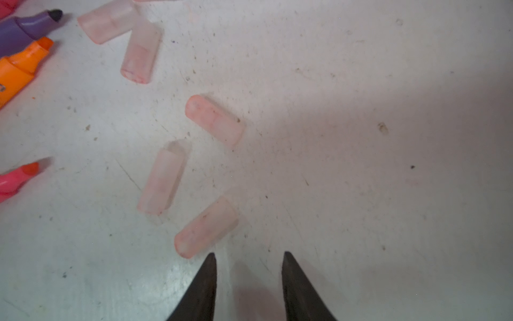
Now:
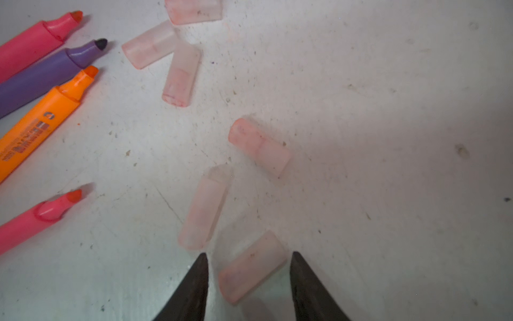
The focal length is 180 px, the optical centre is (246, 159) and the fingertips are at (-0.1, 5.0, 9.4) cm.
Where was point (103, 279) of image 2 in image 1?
[64, 248]
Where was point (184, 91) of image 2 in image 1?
[144, 68]
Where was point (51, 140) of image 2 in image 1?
[4, 114]
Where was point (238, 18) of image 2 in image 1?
[199, 0]
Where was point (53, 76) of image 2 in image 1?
[2, 46]
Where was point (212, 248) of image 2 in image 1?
[171, 214]
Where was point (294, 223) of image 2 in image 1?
[245, 190]
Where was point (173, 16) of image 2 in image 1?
out of view
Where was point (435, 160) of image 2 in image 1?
[362, 135]
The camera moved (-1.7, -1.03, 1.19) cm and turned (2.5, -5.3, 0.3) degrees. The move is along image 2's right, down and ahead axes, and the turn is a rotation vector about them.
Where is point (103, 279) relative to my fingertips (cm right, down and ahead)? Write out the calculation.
In image 1: (64, 248)
Lens distortion: small
With the camera's turn undone = (64, 248) rotated by (-2.5, 5.3, -0.3) degrees = (92, 251)
Parallax in y = 251 − 279 = -28 px
Pixels from centre = 251 − 159 = 92 px
Depth = (focal length × move down − pixels from centre × move ahead) / parallax = (180 × (-1.03) − 92 × 1.19) / (-28) = (-185.4 − 109.48) / (-28) = -294.88 / (-28) = 10.5 cm
Right of the camera ≈ -8.3 cm
Down from the camera ≈ 6.5 cm
From the fingertips = (right, down, depth) − fingertips = (-8.3, 6.5, 10.5) − (-0.1, 5.0, 9.4) = (-8.2, 1.5, 1.1) cm
Between the fingers? no
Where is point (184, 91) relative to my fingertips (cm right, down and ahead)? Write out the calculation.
In image 1: (144, 68)
Lens distortion: small
With the camera's turn undone = (144, 68) rotated by (-2.5, 5.3, -0.3) degrees = (166, 82)
Parallax in x = 166 − 184 = -18 px
Pixels from centre = 166 − 246 = -80 px
Depth = (focal length × move right − pixels from centre × move ahead) / parallax = (180 × (-1.7) − (-80) × 1.19) / (-18) = (-306 − (-95.2)) / (-18) = -210.8 / (-18) = 11.7 cm
Right of the camera ≈ -4.0 cm
Down from the camera ≈ -4.2 cm
From the fingertips = (right, down, depth) − fingertips = (-4.0, -4.2, 11.7) − (-0.1, 5.0, 9.4) = (-3.9, -9.2, 2.3) cm
Between the fingers? no
